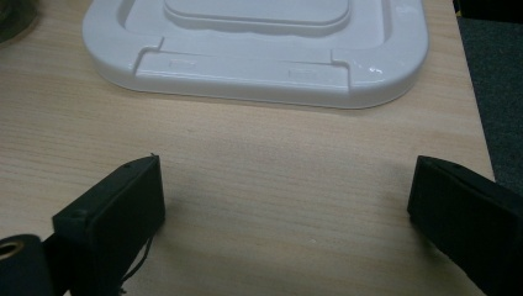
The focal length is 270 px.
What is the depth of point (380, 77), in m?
0.113
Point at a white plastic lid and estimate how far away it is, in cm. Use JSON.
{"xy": [258, 56], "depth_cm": 12.7}
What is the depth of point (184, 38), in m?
0.130
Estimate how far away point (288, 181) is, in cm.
10.5
